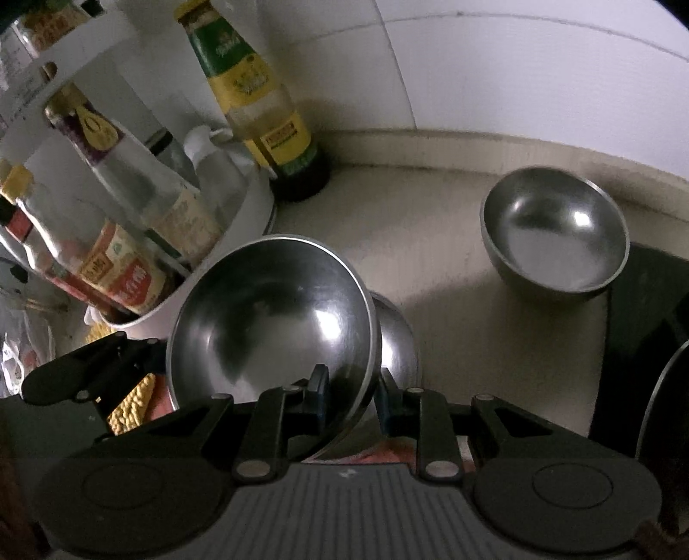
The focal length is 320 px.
lens-to-surface at x=300, y=225 distance: 34.9 cm
the empty steel bowl near x=271, y=318 compared to the surface at x=171, y=71, nearer: the empty steel bowl near x=271, y=318
